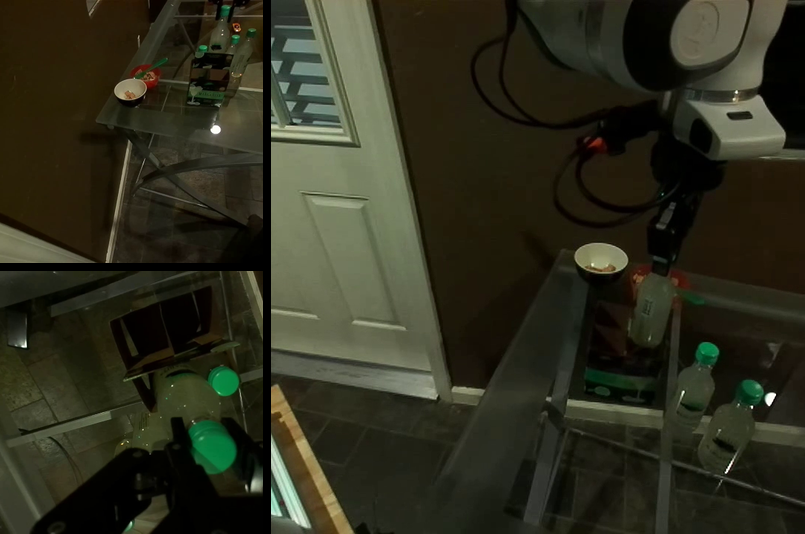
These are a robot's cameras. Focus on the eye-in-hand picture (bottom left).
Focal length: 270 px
[request] Compute the norm of the vector from the spot at pixel (234, 440) to the spot at pixel (249, 474). Give it in centimetres. Just the number.
[reply] 2.0
[request] Compute the norm of the vector from the spot at pixel (228, 450) to the spot at pixel (20, 508). Give it in centimetres. Just the number.
[reply] 48.6
[request] Compute the norm of the vector from the spot at pixel (203, 423) to the spot at pixel (60, 286). Give it in centimetres. Just the number.
[reply] 32.6
[request] Where along the depth axis is the spot at pixel (20, 508), counting from the camera (centimetres)? Just the number.
[reply] 51.2
[request] please estimate depth for the spot at pixel (60, 286)
Give it in centimetres. Just the number.
[reply] 38.4
[request] What distance separates the spot at pixel (203, 423) from the camera (centimetres)? Just the number.
[reply] 14.4
[request] Range to the spot at pixel (228, 450) (centimetres)? Just the number.
[reply] 13.2
